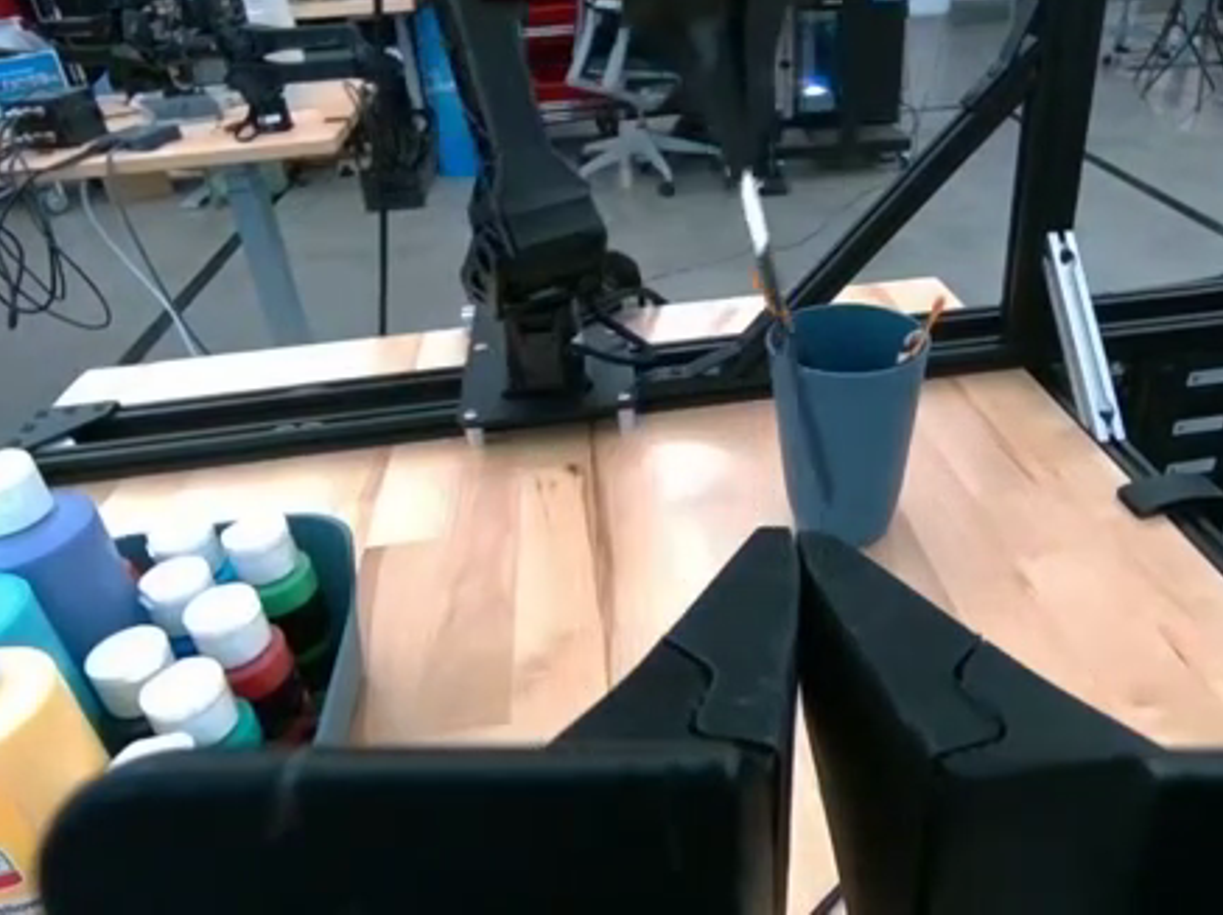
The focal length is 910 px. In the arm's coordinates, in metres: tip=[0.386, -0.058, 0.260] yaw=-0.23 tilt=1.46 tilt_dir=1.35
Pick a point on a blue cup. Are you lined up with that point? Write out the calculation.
Blue cup: at (849, 418)
Going straight down, the gripper lands: below the picture
Offset right in the picture ≈ 0.050 m
Offset up in the picture ≈ 0.326 m
Picture right, in the arm's axes = (cos(yaw), sin(yaw)) = (cos(-0.23), sin(-0.23)) = (0.974, -0.228)
Picture up, in the arm's axes = (-sin(yaw), cos(yaw)) = (0.228, 0.974)
Move = offset right * picture right + offset up * picture up = 0.050 * (0.974, -0.228) + 0.326 * (0.228, 0.974) = (0.123, 0.306) m
New position = tip + move = (0.386, -0.058) + (0.123, 0.306) = (0.509, 0.248) m
Distance to move = sqrt(0.123^2 + 0.306^2) = 0.330 m
Lined up (within 0.02 m)? 0.330 >= 0.02, so no
